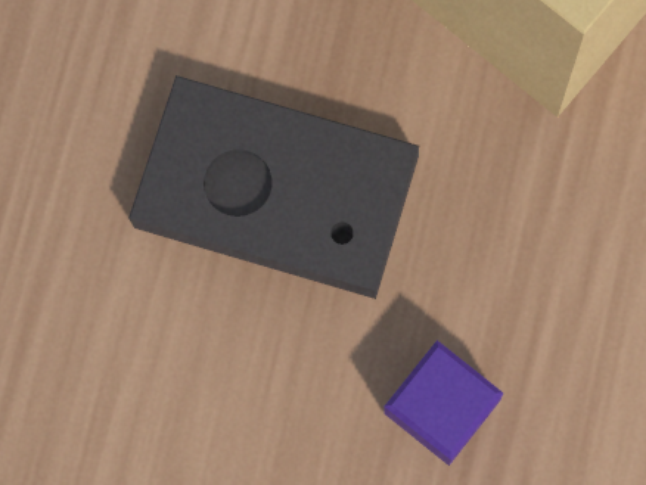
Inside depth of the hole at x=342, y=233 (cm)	1.0
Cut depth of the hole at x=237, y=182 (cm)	0.4
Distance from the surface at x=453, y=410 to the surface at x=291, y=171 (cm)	6.9
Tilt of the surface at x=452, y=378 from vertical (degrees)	90
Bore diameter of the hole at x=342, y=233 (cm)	0.5
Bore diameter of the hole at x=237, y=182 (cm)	1.6
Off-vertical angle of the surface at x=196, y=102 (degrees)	90
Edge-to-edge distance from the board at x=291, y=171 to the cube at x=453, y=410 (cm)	1.9
